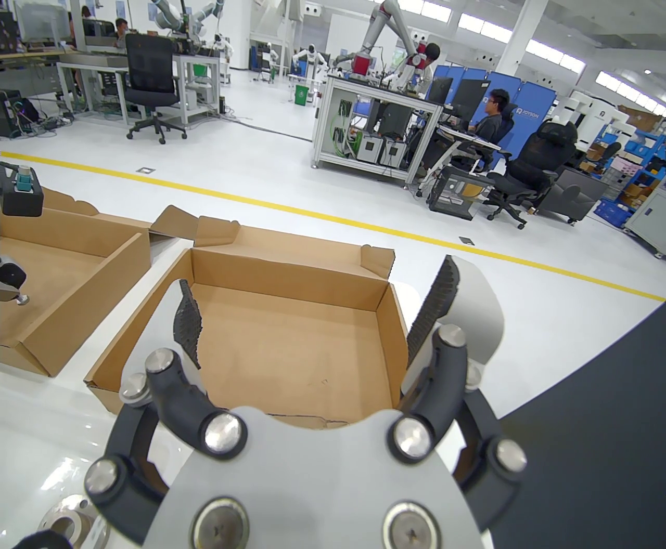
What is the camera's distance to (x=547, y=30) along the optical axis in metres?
4.605

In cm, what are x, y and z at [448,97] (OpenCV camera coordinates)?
(163.2, -209.8, 293.0)

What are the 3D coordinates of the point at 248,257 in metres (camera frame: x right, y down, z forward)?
(-0.106, -0.014, 0.383)

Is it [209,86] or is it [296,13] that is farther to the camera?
[296,13]

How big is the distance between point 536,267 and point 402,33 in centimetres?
272.8

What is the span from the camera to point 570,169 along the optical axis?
3.178 metres

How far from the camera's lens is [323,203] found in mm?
2225

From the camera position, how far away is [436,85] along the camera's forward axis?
2.968 m

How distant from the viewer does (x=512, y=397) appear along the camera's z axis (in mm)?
1171

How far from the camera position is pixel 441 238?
85.39 inches

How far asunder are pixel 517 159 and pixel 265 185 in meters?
3.320

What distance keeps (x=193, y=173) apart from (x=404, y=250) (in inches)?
77.12

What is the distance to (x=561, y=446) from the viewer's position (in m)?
0.550

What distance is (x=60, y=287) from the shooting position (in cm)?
35.7

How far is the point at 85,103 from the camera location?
323.5 centimetres

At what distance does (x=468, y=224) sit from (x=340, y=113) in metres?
1.768

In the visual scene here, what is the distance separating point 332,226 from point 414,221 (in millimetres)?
854

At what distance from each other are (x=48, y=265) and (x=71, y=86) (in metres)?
4.450

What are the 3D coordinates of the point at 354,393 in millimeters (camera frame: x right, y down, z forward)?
(46, 162, 312)

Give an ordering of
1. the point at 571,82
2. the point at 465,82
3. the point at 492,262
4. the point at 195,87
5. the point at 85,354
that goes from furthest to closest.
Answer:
the point at 571,82 → the point at 195,87 → the point at 465,82 → the point at 492,262 → the point at 85,354

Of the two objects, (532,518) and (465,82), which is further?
(465,82)

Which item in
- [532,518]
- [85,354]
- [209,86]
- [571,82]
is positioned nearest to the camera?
[85,354]

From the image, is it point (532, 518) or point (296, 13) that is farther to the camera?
point (296, 13)
